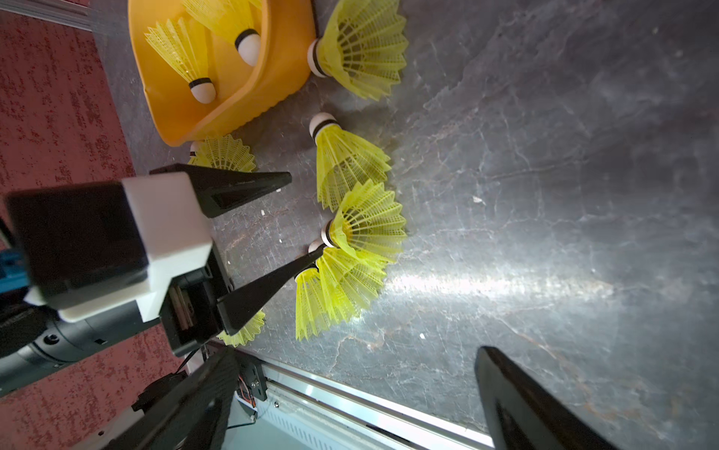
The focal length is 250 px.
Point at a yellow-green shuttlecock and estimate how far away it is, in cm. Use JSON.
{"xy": [350, 160], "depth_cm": 20.8}
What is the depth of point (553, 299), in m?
0.166
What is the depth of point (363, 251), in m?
0.220
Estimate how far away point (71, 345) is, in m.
0.140
